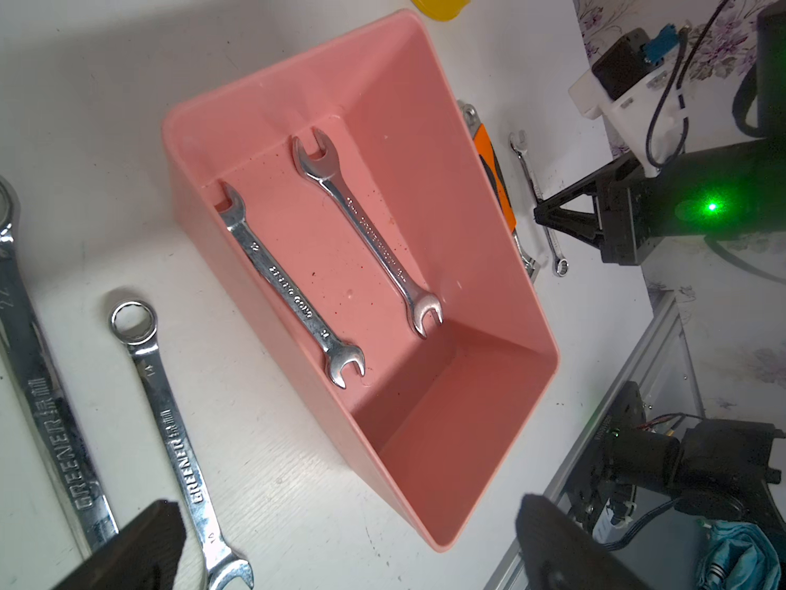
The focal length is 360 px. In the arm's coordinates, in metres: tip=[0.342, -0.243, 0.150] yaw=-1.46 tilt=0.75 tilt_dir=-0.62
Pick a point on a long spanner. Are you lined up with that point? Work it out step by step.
Long spanner: pixel (343, 353)
Spot straight below the gripper: (232, 416)
Offset right in the image ≈ 0.074 m
Offset up in the image ≈ 0.033 m
Image right, in the arm's axes = (cos(yaw), sin(yaw)) = (cos(-1.46), sin(-1.46)) = (0.111, -0.994)
Image up, in the arm's axes = (-sin(yaw), cos(yaw)) = (0.994, 0.111)
Move = offset right · image right + offset up · image up = 0.074 · (0.111, -0.994) + 0.033 · (0.994, 0.111) = (0.041, -0.070) m
New position = tip + move = (0.342, -0.243) + (0.041, -0.070) = (0.383, -0.313) m
Length of the move = √(0.041² + (-0.070)²) = 0.081 m
Lined up (within 0.02 m)? 0.081 ≥ 0.02, so no
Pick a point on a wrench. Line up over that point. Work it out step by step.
Wrench: pixel (321, 168)
Spot straight below the gripper: (232, 416)
Offset right in the image ≈ 0.056 m
Offset up in the image ≈ 0.154 m
Image right, in the arm's axes = (cos(yaw), sin(yaw)) = (cos(-1.46), sin(-1.46)) = (0.111, -0.994)
Image up, in the arm's axes = (-sin(yaw), cos(yaw)) = (0.994, 0.111)
Move = offset right · image right + offset up · image up = 0.056 · (0.111, -0.994) + 0.154 · (0.994, 0.111) = (0.159, -0.039) m
New position = tip + move = (0.342, -0.243) + (0.159, -0.039) = (0.501, -0.282) m
Length of the move = √(0.159² + (-0.039)²) = 0.164 m
Lined up before moving (within 0.02 m)? 0.164 ≥ 0.02, so no
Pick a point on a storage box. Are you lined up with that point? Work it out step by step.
Storage box: pixel (423, 424)
Spot straight below the gripper: (232, 416)
Offset right in the image ≈ 0.141 m
Offset up in the image ≈ -0.019 m
Image right, in the arm's axes = (cos(yaw), sin(yaw)) = (cos(-1.46), sin(-1.46)) = (0.111, -0.994)
Image up, in the arm's axes = (-sin(yaw), cos(yaw)) = (0.994, 0.111)
Move = offset right · image right + offset up · image up = 0.141 · (0.111, -0.994) + (-0.019) · (0.994, 0.111) = (-0.003, -0.142) m
New position = tip + move = (0.342, -0.243) + (-0.003, -0.142) = (0.339, -0.385) m
Length of the move = √((-0.003)² + (-0.142)²) = 0.142 m
Lined up (within 0.02 m)? 0.142 ≥ 0.02, so no
